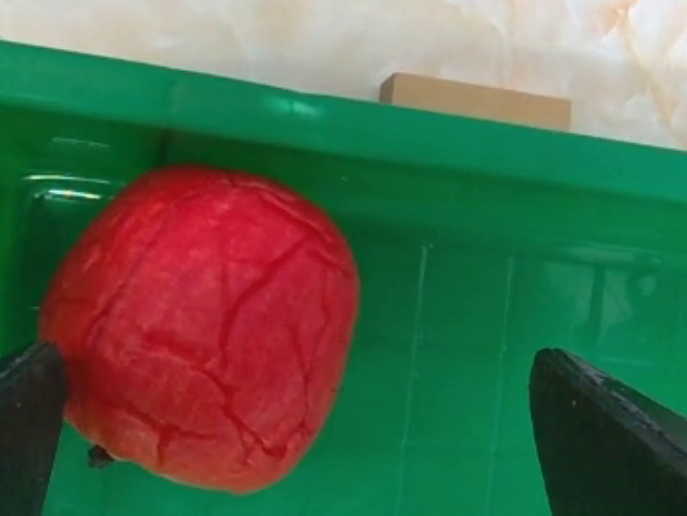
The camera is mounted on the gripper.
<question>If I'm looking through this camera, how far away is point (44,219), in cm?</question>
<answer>19.6 centimetres</answer>
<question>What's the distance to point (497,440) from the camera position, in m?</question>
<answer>0.228 metres</answer>
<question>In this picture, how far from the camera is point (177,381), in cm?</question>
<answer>14.2 centimetres</answer>
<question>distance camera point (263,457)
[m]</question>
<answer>0.148 metres</answer>
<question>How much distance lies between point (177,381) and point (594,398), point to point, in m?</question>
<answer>0.068 metres</answer>
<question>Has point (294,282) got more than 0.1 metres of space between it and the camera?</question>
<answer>yes</answer>
